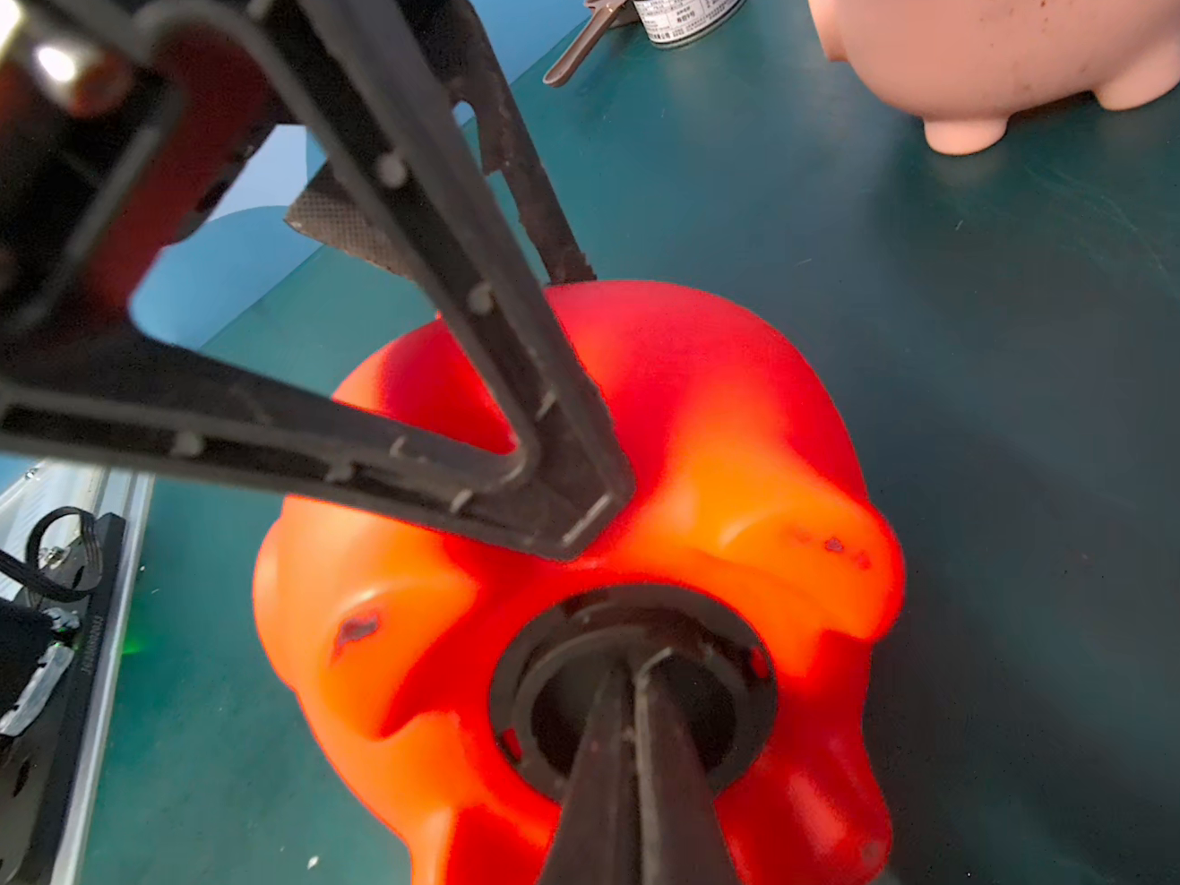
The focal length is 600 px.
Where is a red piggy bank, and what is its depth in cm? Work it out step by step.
Position in the image: (718, 437)
Endpoints: (346, 784), (870, 501)
Size in pixels = sqrt((870 - 346)**2 + (784 - 501)**2) = 596 px
Physical size ~ 9.4 cm
Distance = focal length * physical size / size in pixels = 600 * 9.4 / 596 = 9.5 cm
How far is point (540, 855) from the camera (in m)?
0.105
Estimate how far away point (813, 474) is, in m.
0.085
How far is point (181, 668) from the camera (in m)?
0.258
